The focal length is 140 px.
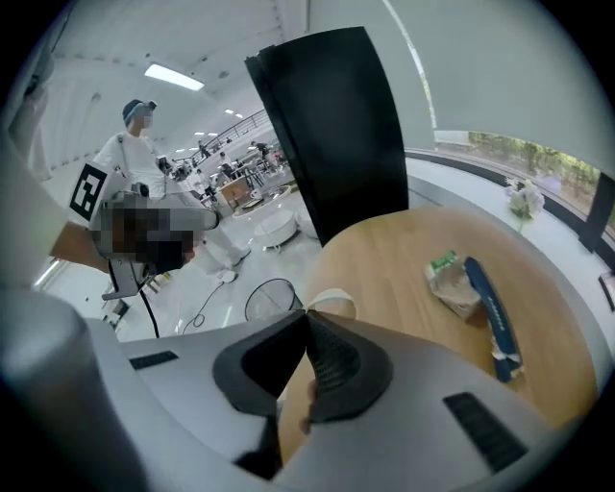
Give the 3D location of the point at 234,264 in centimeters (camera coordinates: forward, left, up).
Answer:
(140.6, 74.1, -23.5)

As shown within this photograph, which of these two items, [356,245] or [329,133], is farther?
[329,133]

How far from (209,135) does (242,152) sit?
1.511 metres

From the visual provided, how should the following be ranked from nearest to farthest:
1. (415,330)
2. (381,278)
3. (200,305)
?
(415,330)
(381,278)
(200,305)

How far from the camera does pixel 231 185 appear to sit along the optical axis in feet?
10.525

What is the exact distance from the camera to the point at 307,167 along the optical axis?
0.441 metres

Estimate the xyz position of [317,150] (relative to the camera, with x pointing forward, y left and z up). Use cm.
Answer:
(40.9, -3.4, 28.5)

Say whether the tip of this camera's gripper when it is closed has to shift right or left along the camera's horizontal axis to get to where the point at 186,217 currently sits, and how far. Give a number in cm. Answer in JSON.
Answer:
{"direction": "left", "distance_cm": 12.0}

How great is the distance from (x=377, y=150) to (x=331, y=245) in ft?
1.127

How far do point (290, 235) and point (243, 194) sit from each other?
2.788 m

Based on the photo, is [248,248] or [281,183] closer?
[248,248]

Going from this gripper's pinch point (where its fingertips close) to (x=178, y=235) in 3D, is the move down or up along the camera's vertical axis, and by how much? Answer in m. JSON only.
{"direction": "up", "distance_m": 0.061}

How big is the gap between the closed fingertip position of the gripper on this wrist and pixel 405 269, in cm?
22.7

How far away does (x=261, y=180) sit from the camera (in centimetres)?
419.6

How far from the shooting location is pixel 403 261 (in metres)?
0.249

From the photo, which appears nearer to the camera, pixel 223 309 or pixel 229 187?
pixel 223 309

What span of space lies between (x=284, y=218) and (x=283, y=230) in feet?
0.484

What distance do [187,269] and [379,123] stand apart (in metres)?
2.684

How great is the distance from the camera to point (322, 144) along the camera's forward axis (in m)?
0.398

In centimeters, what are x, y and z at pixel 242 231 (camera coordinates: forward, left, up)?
(217.9, 100.8, 17.1)

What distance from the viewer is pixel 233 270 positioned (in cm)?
134.2

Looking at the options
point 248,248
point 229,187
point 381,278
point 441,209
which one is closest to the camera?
point 381,278

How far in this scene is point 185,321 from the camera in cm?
96.3

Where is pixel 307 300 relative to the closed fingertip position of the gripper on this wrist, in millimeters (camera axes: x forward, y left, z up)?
(154, -9, -56)

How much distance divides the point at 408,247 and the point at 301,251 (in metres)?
0.942

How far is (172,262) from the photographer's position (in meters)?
0.156

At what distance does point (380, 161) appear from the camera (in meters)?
0.414
